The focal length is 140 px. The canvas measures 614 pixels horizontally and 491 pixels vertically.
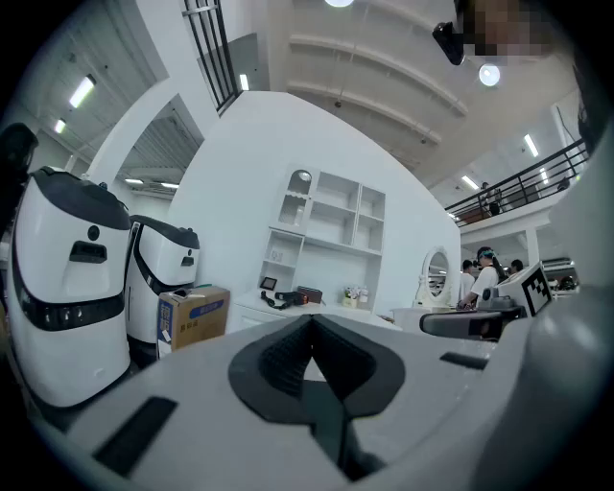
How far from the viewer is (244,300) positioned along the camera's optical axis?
2.441 feet

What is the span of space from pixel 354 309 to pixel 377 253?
516 millimetres

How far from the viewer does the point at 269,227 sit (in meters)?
1.133

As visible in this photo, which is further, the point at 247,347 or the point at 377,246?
the point at 377,246

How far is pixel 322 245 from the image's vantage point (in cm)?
131.3

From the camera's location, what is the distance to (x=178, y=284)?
849 millimetres

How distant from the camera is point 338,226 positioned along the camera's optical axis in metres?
1.458

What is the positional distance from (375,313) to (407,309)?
0.415 metres

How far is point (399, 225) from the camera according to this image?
155.2 centimetres

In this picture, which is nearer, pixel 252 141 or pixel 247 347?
pixel 247 347

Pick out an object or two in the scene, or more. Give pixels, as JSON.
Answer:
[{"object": "hair dryer", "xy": [285, 300]}]

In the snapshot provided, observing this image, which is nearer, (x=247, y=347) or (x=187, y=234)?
(x=247, y=347)

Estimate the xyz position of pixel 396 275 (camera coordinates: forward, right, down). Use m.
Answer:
(1.440, 0.979, 0.351)

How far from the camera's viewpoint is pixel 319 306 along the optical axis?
104.0 cm

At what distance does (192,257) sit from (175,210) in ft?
2.788

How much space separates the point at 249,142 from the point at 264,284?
171.8cm

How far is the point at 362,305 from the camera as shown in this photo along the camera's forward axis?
3.836 ft

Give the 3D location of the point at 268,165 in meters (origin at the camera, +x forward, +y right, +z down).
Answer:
(1.503, -0.454, -0.897)
